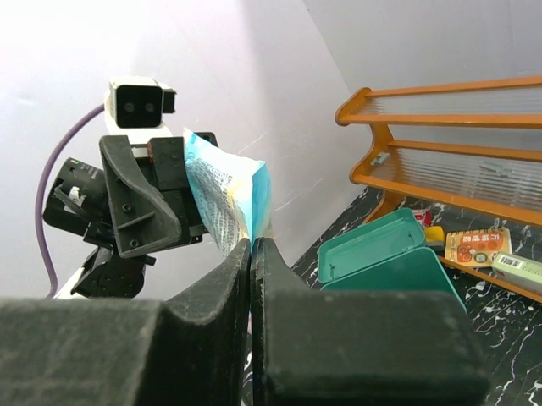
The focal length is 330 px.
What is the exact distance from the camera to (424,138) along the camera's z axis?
0.728 metres

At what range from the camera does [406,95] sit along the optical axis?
625 mm

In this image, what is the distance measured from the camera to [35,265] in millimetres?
659

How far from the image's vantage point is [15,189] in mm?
616

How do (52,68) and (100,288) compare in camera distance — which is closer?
(100,288)

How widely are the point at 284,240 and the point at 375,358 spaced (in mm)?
897

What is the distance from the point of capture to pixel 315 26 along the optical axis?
0.830m

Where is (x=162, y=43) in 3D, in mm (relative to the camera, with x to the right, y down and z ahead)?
(-224, -334, 678)

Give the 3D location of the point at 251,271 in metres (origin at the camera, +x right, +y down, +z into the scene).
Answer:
(-0.007, 0.022, 0.115)

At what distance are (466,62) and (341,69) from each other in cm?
32.8

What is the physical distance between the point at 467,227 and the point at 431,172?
0.493 feet

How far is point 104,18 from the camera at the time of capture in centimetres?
62.1

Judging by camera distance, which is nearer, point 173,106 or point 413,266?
point 173,106

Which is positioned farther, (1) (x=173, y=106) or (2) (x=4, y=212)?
(2) (x=4, y=212)

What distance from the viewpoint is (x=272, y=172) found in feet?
2.824

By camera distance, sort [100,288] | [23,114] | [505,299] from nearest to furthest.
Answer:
[100,288]
[505,299]
[23,114]

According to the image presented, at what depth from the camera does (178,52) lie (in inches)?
27.41

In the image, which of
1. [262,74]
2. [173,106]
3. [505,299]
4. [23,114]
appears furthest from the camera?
[262,74]

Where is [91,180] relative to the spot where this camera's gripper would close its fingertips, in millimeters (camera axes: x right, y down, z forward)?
(-171, -42, 178)

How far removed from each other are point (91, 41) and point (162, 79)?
139mm

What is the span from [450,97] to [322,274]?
403 mm

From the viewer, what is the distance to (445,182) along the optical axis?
24.17 inches

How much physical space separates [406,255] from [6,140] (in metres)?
0.737

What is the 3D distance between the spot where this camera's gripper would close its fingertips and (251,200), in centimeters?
2.3

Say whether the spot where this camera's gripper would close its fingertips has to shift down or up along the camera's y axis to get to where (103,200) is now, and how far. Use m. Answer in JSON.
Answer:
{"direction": "up", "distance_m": 0.023}

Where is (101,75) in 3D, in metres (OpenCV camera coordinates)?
(-0.330, -0.253, 0.639)

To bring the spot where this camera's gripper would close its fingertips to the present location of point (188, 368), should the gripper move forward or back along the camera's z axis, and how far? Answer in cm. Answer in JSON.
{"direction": "back", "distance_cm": 10.3}
